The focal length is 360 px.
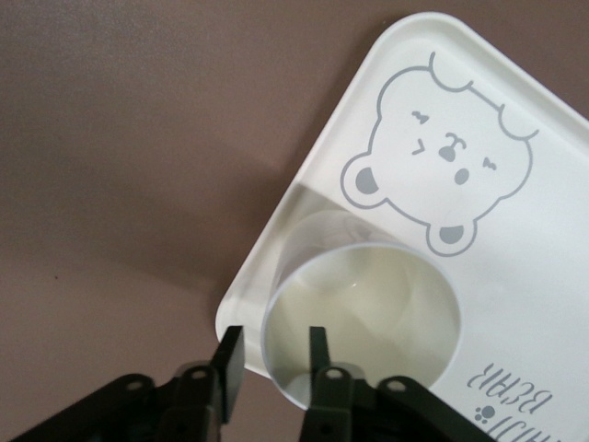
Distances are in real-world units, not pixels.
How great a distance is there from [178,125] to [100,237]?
7.8 centimetres

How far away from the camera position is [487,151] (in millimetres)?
202

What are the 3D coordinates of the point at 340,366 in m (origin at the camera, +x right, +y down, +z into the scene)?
(0.015, 0.050, 0.126)

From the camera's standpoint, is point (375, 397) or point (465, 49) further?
point (465, 49)

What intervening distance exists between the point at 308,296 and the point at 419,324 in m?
0.07

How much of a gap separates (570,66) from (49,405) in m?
0.37

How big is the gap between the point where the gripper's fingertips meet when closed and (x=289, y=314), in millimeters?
25

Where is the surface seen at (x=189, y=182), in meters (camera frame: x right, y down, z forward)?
(-0.060, -0.023, 0.197)

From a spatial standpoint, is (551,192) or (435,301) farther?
(551,192)

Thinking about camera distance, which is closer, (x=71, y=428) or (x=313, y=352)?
(x=71, y=428)

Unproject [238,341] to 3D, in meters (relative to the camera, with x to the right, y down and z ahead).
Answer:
(-0.025, 0.049, 0.150)

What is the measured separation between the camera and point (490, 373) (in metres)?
0.24

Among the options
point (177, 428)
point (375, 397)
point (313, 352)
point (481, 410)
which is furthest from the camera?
point (481, 410)

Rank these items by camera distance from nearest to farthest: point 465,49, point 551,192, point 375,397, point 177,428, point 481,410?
1. point 177,428
2. point 375,397
3. point 465,49
4. point 551,192
5. point 481,410

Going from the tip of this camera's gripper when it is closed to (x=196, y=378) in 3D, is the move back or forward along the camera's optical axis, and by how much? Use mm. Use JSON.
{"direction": "back", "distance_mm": 48}

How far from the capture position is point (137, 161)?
0.19 metres

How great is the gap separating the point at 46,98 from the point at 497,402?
1.114 feet

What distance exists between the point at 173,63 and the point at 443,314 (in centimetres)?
17.4

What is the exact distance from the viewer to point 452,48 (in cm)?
18.4

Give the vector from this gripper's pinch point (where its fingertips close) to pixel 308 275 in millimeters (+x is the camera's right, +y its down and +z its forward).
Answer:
(17, -33, 44)

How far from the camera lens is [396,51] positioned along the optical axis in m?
0.18

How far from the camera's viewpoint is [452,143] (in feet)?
0.65

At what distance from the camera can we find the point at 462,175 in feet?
0.67

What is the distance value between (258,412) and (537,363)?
0.646 ft

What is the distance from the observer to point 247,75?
18.5cm

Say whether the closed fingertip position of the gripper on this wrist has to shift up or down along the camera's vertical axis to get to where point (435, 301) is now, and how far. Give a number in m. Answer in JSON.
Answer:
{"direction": "up", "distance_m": 0.030}

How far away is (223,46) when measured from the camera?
0.18 metres
